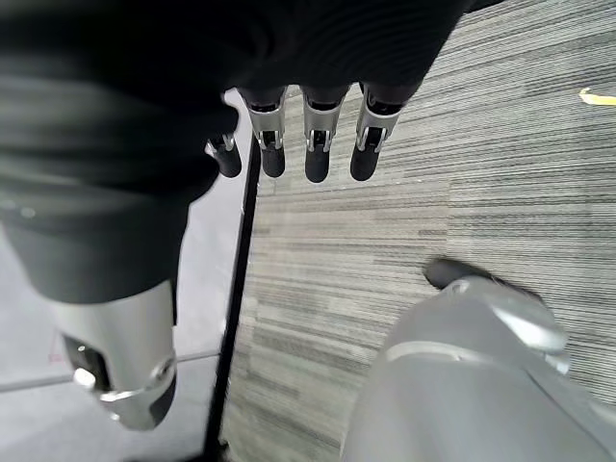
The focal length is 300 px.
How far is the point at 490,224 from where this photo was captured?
0.584 meters

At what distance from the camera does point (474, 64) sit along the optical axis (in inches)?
25.91

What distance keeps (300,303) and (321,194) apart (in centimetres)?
30.1

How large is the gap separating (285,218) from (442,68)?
525mm

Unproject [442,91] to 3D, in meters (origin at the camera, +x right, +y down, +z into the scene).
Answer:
(0.336, -0.346, 0.689)

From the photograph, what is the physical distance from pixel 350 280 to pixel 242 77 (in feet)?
2.262

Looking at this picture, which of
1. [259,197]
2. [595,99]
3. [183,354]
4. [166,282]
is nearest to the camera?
[166,282]

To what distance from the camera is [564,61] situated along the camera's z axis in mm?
563

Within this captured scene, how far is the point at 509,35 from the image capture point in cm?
62.6

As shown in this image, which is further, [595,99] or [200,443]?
[200,443]

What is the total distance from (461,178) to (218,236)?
57.0cm

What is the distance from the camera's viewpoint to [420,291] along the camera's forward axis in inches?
24.97

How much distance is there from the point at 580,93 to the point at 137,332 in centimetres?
78.2

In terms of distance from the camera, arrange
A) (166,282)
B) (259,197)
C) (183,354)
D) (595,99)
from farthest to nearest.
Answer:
(259,197) > (183,354) > (595,99) > (166,282)

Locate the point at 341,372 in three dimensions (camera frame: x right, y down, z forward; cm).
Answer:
(10.9, 29.5, 69.9)

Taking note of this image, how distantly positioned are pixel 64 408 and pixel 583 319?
2.926 ft

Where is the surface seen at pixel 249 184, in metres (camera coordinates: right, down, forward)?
(-0.122, -0.170, 0.844)

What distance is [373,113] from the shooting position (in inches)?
5.12

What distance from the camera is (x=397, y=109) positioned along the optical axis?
12.7cm

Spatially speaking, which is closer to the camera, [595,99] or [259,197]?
[595,99]

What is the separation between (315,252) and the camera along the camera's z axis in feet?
2.640

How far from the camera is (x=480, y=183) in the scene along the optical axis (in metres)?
0.607

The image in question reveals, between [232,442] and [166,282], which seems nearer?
[166,282]
